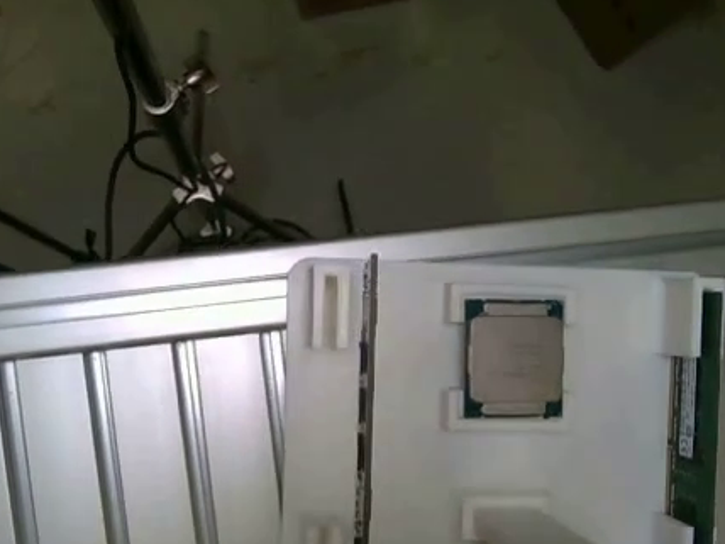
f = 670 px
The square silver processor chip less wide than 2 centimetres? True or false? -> False.
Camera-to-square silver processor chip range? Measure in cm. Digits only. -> 28.8
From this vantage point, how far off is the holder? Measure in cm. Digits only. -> 29.7
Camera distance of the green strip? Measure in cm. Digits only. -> 29.6
